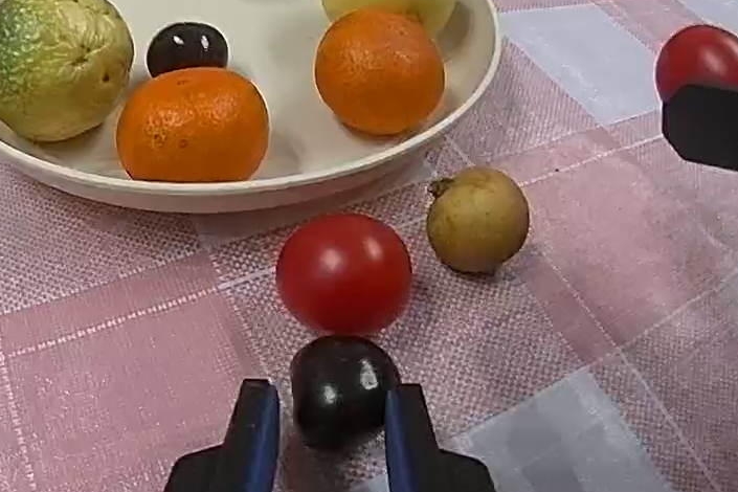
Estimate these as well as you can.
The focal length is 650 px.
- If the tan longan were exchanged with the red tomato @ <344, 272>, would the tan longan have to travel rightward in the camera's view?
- No
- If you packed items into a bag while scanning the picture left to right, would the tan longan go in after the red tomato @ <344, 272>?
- Yes
